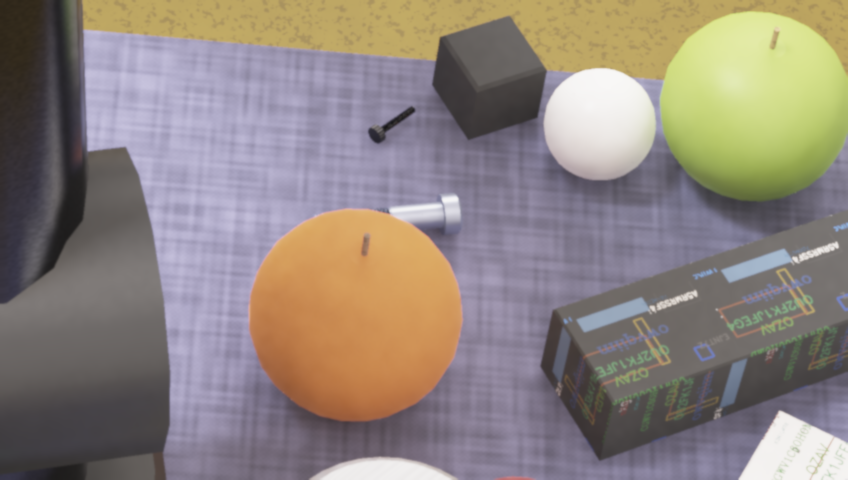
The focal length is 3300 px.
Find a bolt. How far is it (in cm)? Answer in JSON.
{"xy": [380, 131], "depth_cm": 126.4}
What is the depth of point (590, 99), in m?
1.239
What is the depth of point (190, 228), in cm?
123.2
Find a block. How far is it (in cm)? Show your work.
Pixel: (489, 77)
Opposite edges: (473, 27), (505, 127)
Size in the image = sqrt((505 - 473)^2 + (127 - 27)^2) = 105 px
True size ≈ 4.1 cm
Depth = focal length * true size / size in the image = 3300 * 4.1 / 105 = 128.9 cm
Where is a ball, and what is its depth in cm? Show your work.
Pixel: (599, 124)
Opposite edges: (544, 124), (655, 124)
Size in the image = 655 - 544 = 111 px
True size ≈ 4.2 cm
Depth = focal length * true size / size in the image = 3300 * 4.2 / 111 = 124.9 cm
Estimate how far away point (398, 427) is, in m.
1.185
